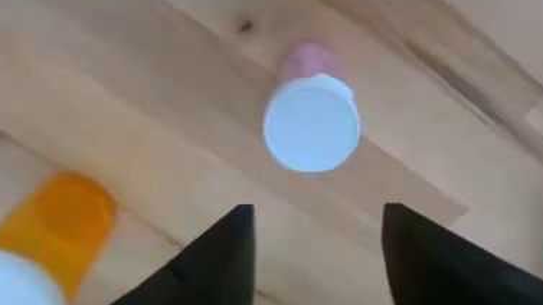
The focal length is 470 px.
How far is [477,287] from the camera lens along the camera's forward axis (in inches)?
2.71

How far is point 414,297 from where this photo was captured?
0.091 meters

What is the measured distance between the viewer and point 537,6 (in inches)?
6.59

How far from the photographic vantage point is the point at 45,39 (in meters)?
0.193

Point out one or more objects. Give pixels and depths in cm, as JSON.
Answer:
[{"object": "pink bottle", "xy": [311, 112], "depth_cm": 12.4}]

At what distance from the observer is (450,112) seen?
0.614 feet

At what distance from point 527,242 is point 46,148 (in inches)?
8.67

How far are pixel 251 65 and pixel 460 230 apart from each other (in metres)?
0.118

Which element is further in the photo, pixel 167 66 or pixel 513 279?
pixel 167 66

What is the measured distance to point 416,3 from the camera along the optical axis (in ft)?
0.563

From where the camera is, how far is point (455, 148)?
0.193 m

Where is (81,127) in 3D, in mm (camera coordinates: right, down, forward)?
(-83, -11, 208)

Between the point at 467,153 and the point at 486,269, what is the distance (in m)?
0.130

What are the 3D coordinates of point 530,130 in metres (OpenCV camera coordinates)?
(0.105, -0.009, 0.186)

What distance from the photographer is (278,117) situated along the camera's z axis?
12.5 cm

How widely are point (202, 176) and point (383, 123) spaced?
8.2cm

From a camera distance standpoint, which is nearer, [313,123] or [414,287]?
[414,287]

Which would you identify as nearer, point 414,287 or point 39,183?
point 414,287
